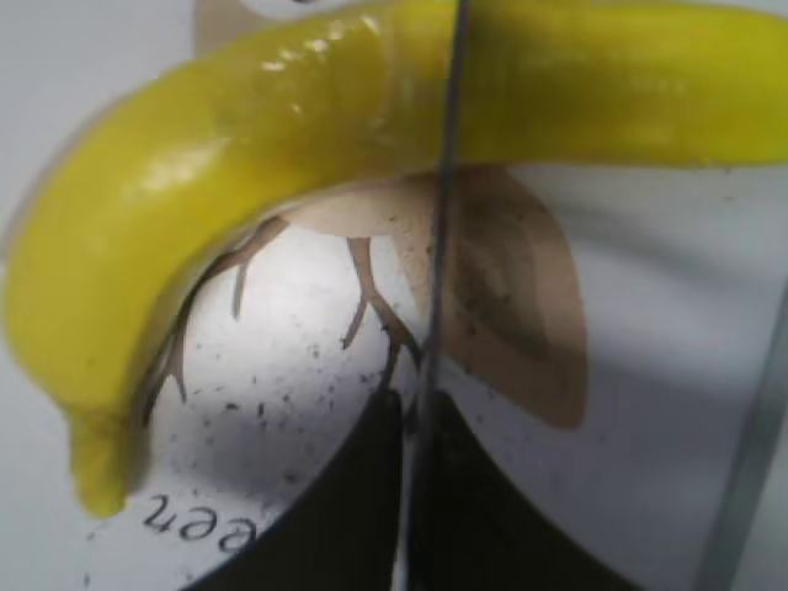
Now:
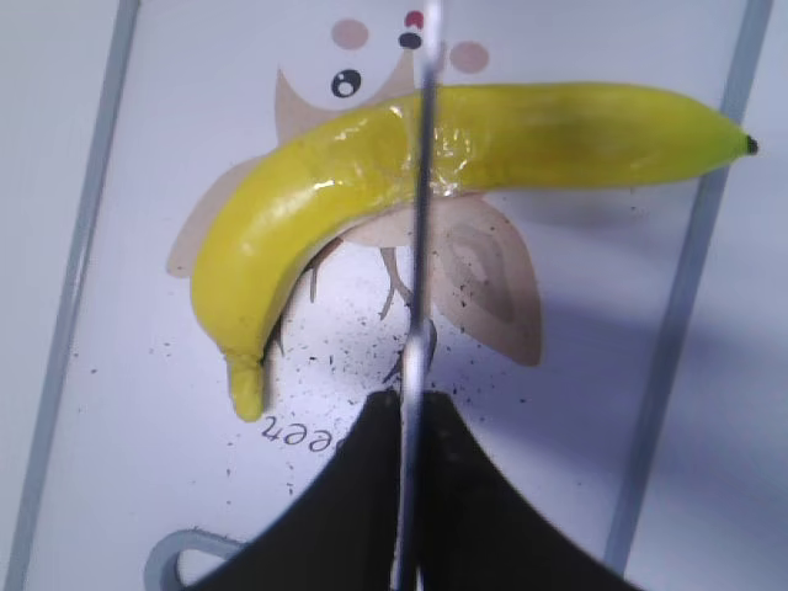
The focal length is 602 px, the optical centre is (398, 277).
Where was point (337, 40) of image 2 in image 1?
out of view
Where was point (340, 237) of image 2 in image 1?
[282, 218]
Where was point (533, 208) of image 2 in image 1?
[584, 190]
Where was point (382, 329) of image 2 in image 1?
[344, 364]
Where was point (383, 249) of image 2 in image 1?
[352, 240]
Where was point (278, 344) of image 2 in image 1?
[177, 382]
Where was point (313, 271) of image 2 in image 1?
[239, 268]
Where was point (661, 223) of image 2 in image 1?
[767, 223]
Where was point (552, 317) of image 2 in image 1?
[602, 355]
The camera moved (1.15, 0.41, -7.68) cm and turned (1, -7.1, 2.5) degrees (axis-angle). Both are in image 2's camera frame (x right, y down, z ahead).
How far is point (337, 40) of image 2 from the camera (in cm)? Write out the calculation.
Same point in image 1: out of view, so can't triangulate
Depth by eye: about 21.7 cm
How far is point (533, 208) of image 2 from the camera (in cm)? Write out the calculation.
Same point in image 1: (584, 190)
Lens distortion: small
With the camera's turn undone = (584, 190) rotated by (-1, 7.1, -2.5) degrees = (665, 187)
Parallax in x = 665 - 533 = 132 px
Pixels from centre = 665 - 398 = 267 px
Depth = (focal length * move right - pixels from centre * move ahead) / parallax = (602 * 1.15 - 267 * (-7.68)) / 132 = (692.3 - (-2050.56)) / 132 = 2742.86 / 132 = 20.8 cm
